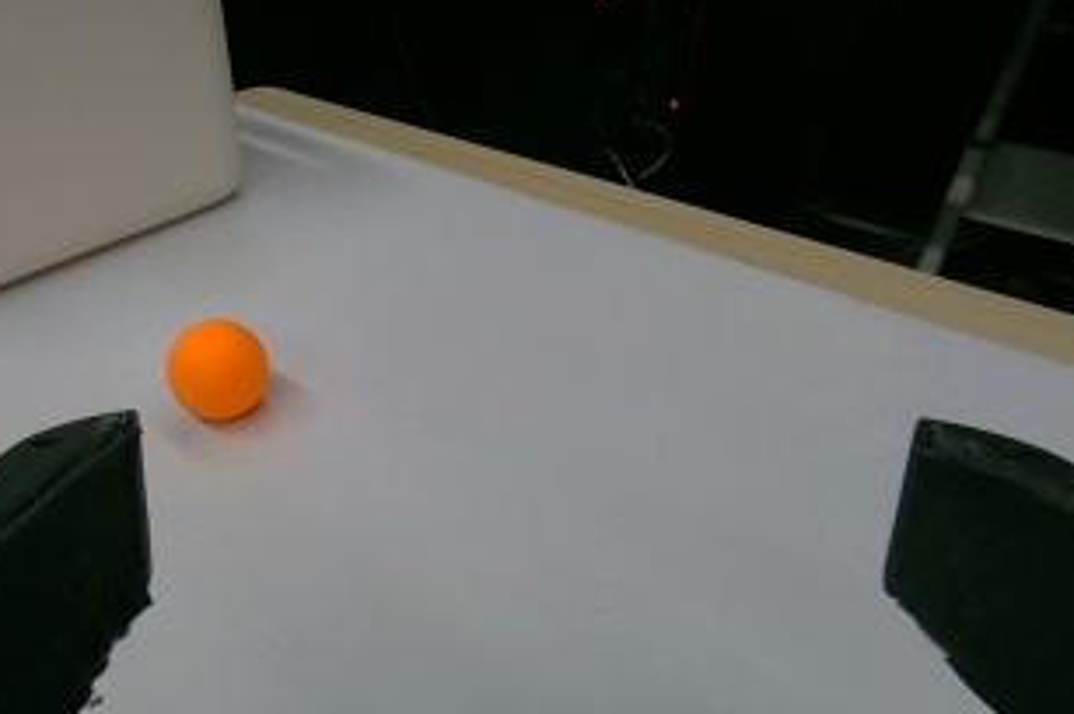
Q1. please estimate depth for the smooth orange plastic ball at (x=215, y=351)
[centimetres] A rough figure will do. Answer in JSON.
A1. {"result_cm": 29}

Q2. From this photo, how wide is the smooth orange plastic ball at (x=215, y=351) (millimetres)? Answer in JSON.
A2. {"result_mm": 38}

